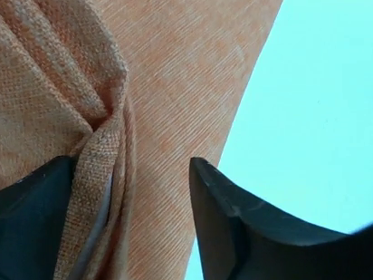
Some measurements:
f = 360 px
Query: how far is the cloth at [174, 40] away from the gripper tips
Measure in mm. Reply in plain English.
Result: About 91 mm straight-line.
